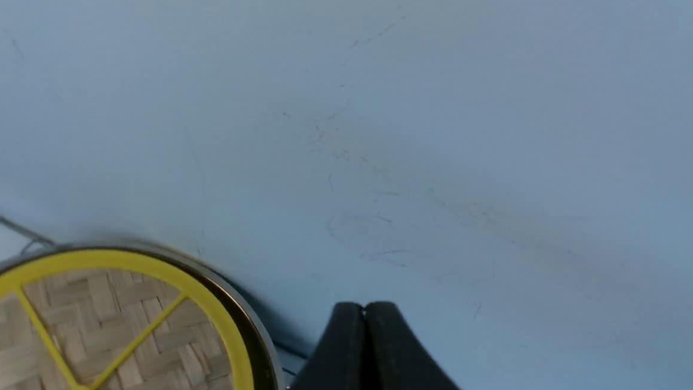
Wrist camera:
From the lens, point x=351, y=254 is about 0.372 m away.
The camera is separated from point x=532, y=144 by 0.248 m.
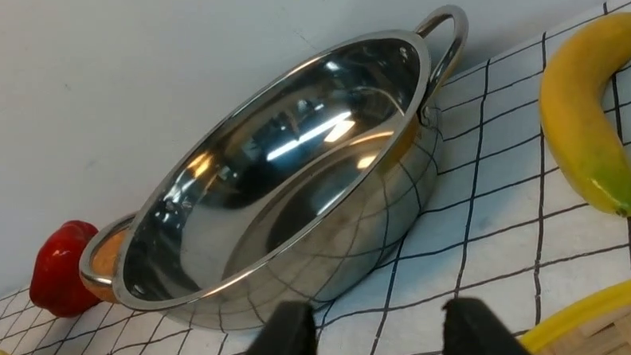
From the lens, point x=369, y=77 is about 0.584 m away.
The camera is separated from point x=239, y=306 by 0.448 m.
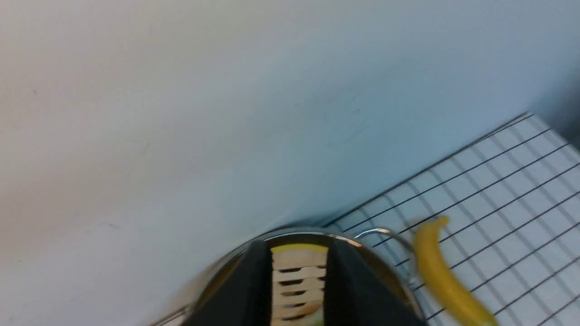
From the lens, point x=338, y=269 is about 0.096 m away.
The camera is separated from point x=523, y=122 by 0.765 m.
